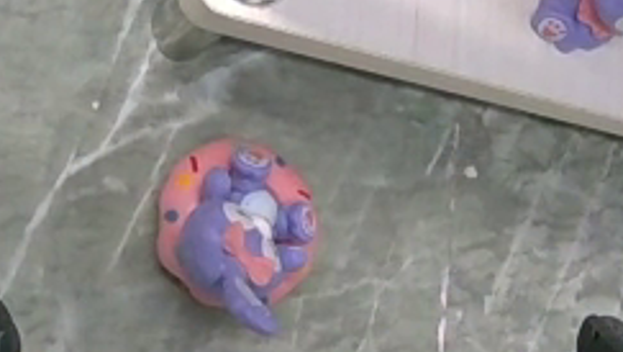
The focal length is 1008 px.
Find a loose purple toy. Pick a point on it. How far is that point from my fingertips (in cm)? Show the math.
Where the fingertips would meet: at (289, 331), depth ≈ 14.9 cm
Loose purple toy: at (237, 237), depth ≈ 32.1 cm
Ahead = object depth - fingertip depth = 32.1 - 14.9 = 17.2 cm
Right of the fingertips ≈ -2.4 cm
Down from the fingertips ≈ -1.0 cm
Straight-line distance = √(ahead² + right² + down²) = √(17.2² + (-2.4)² + (-1.0)²) = 17.4 cm
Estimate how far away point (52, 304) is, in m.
0.34
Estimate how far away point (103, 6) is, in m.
0.36
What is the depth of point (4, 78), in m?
0.34
